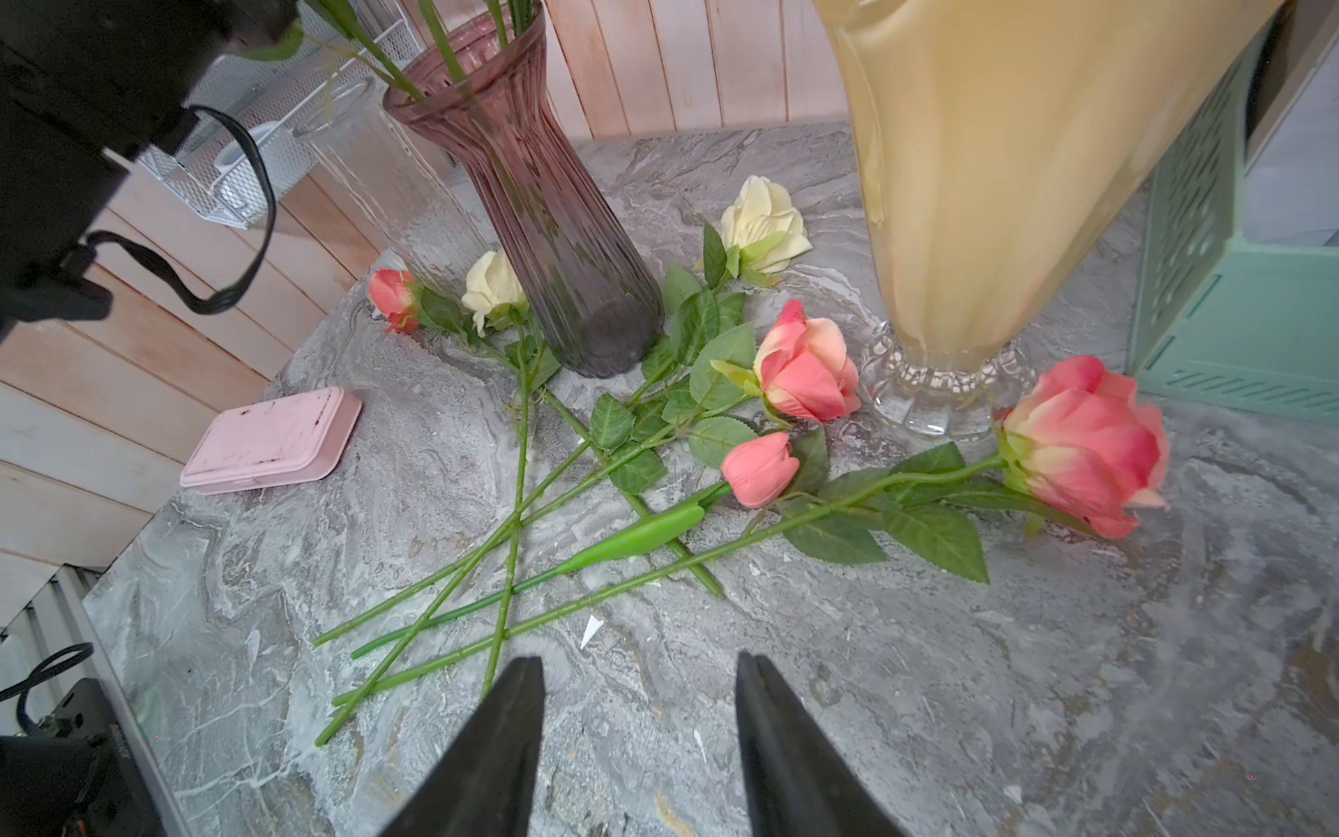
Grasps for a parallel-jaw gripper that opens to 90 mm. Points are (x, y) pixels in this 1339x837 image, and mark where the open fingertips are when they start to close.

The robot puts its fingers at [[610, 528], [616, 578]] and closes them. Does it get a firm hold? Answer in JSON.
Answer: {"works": true}

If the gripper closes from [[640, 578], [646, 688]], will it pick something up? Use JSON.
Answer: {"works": false, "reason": "misses"}

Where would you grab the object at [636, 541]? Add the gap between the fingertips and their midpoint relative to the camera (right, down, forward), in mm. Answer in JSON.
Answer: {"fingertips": [[612, 527], [613, 578]], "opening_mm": 32, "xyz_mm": [-20, 85, 306]}

